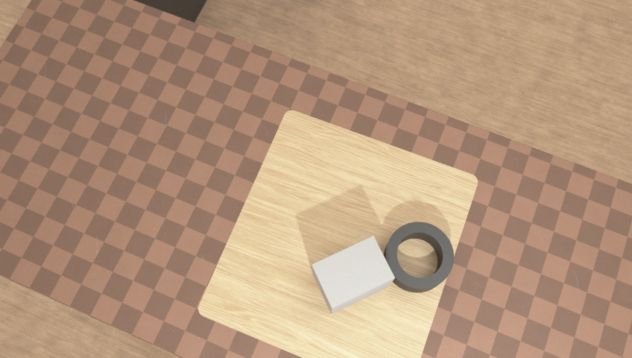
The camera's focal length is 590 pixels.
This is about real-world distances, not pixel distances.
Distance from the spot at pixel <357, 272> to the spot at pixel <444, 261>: 16.1 centimeters
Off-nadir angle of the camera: 18 deg
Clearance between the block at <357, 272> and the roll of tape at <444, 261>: 0.8 centimeters
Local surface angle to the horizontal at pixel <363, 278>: 0 deg
